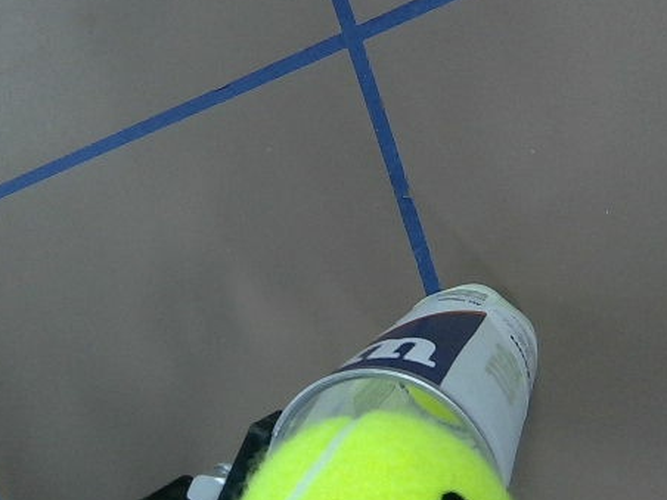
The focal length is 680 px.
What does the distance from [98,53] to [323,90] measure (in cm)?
17.7

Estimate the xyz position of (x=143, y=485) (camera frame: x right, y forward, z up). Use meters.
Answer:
(-0.140, 0.506, -0.174)

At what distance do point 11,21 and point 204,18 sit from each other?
0.169m

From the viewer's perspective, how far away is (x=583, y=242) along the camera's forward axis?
38.4 cm

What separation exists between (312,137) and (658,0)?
20.9 cm

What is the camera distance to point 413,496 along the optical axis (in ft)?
0.428

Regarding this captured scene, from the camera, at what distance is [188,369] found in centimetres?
48.3

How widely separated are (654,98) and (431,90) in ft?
0.396

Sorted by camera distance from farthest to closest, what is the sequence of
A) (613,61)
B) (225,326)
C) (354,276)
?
(225,326)
(354,276)
(613,61)

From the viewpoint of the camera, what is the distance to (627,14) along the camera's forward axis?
0.364 m

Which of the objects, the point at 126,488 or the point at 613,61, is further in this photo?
the point at 126,488

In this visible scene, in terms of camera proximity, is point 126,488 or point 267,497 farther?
point 126,488

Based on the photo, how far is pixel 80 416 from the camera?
20.50 inches

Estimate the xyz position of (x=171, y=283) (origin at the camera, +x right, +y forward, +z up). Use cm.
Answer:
(-11.4, 48.0, -2.4)

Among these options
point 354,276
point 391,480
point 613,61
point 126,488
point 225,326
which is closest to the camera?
point 391,480

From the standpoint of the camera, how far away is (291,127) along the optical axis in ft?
1.433

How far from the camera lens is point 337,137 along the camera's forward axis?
1.400 ft

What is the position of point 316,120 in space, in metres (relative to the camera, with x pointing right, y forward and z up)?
(-0.011, 0.430, 0.083)

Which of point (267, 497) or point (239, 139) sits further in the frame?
point (239, 139)

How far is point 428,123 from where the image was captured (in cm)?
40.6

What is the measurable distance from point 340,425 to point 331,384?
8.5 centimetres

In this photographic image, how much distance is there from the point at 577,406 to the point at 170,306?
0.274 metres

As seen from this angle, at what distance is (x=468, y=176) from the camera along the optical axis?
402mm
